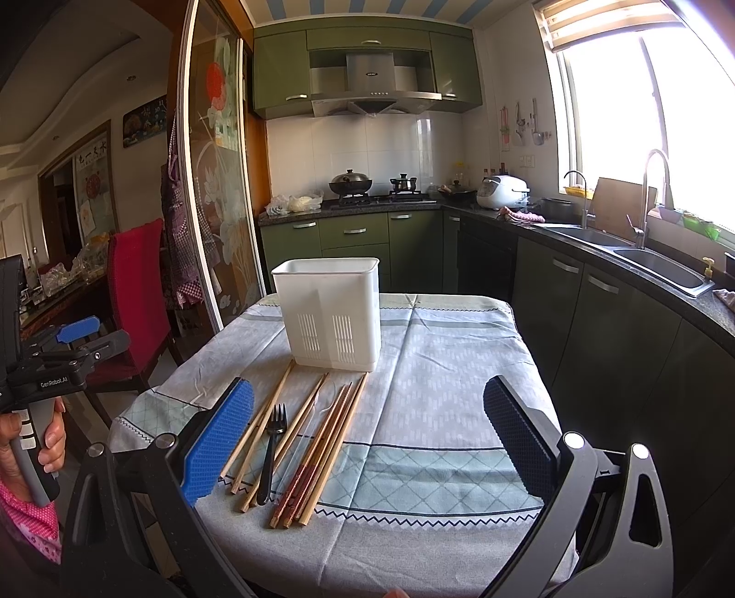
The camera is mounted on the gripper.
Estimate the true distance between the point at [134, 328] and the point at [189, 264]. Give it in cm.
42.4 cm
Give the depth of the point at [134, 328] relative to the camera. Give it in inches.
33.8 in
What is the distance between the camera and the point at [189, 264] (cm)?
115.9 cm
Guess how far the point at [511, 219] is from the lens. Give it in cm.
109.9 cm
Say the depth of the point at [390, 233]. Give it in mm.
1890 mm
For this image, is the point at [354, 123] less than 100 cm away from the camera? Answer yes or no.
No
